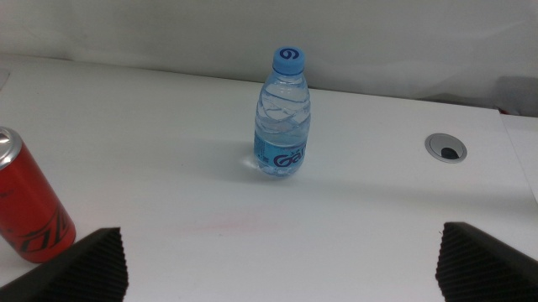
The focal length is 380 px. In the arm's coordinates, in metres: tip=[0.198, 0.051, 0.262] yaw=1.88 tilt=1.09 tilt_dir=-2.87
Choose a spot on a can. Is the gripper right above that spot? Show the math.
Can: at (38, 231)
Spot straight below the gripper: below the picture
Offset right in the picture ≈ -0.204 m
Offset up in the picture ≈ 0.125 m
Picture right, in the arm's axes = (cos(yaw), sin(yaw)) = (cos(1.88), sin(1.88)) = (-0.304, 0.953)
Picture up, in the arm's axes = (-sin(yaw), cos(yaw)) = (-0.953, -0.304)
Move = offset right · picture right + offset up · picture up = -0.204 · (-0.304, 0.953) + 0.125 · (-0.953, -0.304) = (-0.057, -0.232) m
New position = tip + move = (0.198, 0.051) + (-0.057, -0.232) = (0.141, -0.181) m
Distance to move = √((-0.057)² + (-0.232)²) = 0.239 m
Lined up (within 0.02 m)? 0.239 ≥ 0.02, so no
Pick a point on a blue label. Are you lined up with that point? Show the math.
Blue label: at (279, 156)
Spot straight below the gripper: below the picture
Offset right in the picture ≈ 0.022 m
Offset up in the picture ≈ 0.244 m
Picture right, in the arm's axes = (cos(yaw), sin(yaw)) = (cos(1.88), sin(1.88)) = (-0.304, 0.953)
Picture up, in the arm's axes = (-sin(yaw), cos(yaw)) = (-0.953, -0.304)
Move = offset right · picture right + offset up · picture up = 0.022 · (-0.304, 0.953) + 0.244 · (-0.953, -0.304) = (-0.239, -0.053) m
New position = tip + move = (0.198, 0.051) + (-0.239, -0.053) = (-0.041, -0.002) m
Distance to move = √((-0.239)² + (-0.053)²) = 0.245 m
Lined up (within 0.02 m)? 0.245 ≥ 0.02, so no
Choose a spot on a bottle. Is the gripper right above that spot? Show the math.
Bottle: at (282, 110)
Spot straight below the gripper: below the picture
Offset right in the picture ≈ 0.020 m
Offset up in the picture ≈ 0.259 m
Picture right, in the arm's axes = (cos(yaw), sin(yaw)) = (cos(1.88), sin(1.88)) = (-0.304, 0.953)
Picture up, in the arm's axes = (-sin(yaw), cos(yaw)) = (-0.953, -0.304)
Move = offset right · picture right + offset up · picture up = 0.020 · (-0.304, 0.953) + 0.259 · (-0.953, -0.304) = (-0.253, -0.060) m
New position = tip + move = (0.198, 0.051) + (-0.253, -0.060) = (-0.055, -0.009) m
Distance to move = √((-0.253)² + (-0.060)²) = 0.260 m
Lined up (within 0.02 m)? 0.260 ≥ 0.02, so no
